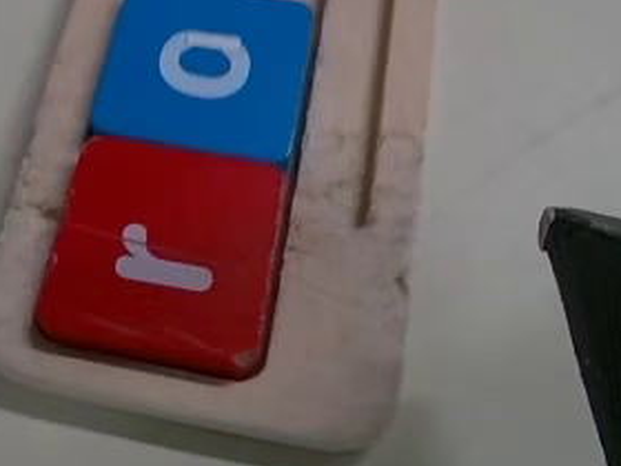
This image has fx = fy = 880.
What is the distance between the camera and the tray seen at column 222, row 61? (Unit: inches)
Estimated at 5.8 in.
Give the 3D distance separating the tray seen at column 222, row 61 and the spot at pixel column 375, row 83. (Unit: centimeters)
approx 2.9 cm
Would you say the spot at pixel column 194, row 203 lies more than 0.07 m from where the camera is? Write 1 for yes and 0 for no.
1
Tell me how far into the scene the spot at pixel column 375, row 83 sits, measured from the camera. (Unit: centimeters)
Estimated at 15.9 cm.
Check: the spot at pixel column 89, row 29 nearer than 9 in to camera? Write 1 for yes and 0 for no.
1
